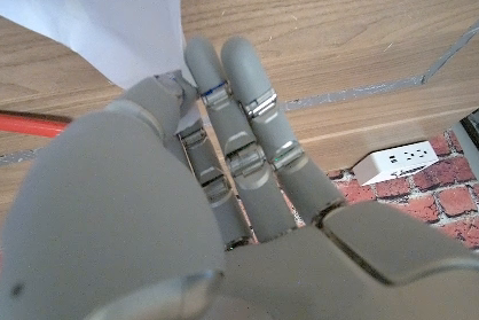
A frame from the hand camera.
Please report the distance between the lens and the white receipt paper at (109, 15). ~16.6cm
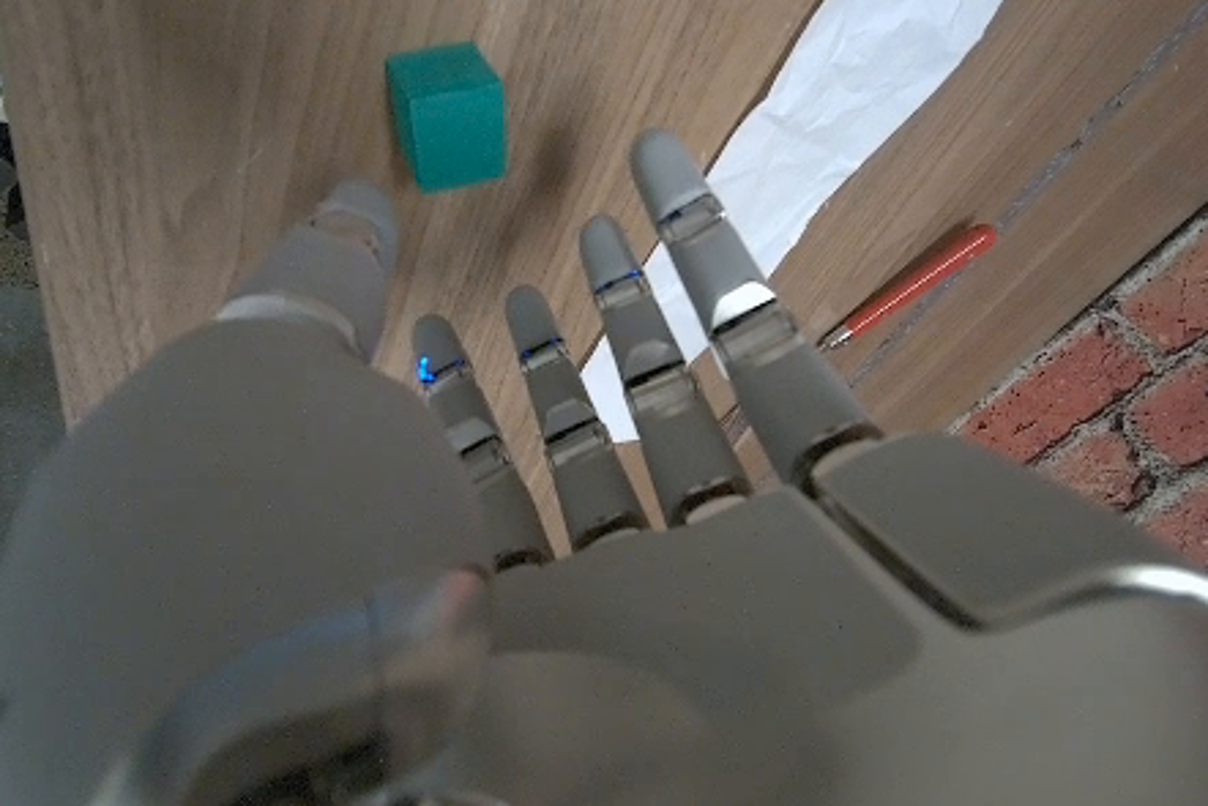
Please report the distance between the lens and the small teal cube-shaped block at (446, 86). ~15.4cm
